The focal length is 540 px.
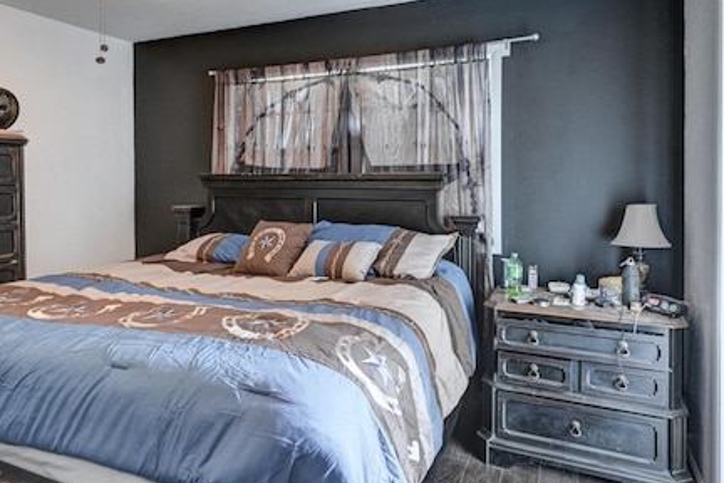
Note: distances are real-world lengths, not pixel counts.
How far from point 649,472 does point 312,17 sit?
132 inches

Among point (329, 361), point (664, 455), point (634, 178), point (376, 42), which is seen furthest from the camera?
point (376, 42)

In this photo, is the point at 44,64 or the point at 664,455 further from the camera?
the point at 44,64

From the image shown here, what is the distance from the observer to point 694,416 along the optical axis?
265 centimetres

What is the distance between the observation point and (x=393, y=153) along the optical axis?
3.57m

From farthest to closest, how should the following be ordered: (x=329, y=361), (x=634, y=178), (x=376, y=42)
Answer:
(x=376, y=42)
(x=634, y=178)
(x=329, y=361)

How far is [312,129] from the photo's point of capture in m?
3.77

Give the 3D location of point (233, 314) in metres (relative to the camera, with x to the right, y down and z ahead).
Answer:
(-0.49, 0.27, 2.00)

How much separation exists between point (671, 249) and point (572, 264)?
0.49m

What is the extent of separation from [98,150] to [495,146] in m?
3.10

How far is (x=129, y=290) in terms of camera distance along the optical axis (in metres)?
2.43

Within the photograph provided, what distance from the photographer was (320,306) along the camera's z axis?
222 centimetres

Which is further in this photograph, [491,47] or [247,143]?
[247,143]

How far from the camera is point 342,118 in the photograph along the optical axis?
12.1ft

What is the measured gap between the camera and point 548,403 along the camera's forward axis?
8.85 ft

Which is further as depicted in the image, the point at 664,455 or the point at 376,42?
the point at 376,42

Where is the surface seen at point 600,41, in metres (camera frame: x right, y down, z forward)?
(1.34, -1.14, 3.08)

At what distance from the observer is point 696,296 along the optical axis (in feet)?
8.73

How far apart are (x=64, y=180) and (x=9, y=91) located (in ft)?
2.59

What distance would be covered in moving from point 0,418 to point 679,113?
3.30m

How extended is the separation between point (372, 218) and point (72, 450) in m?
2.37

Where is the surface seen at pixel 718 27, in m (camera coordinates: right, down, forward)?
(1.39, -0.84, 2.17)

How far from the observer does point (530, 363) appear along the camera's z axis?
2751mm
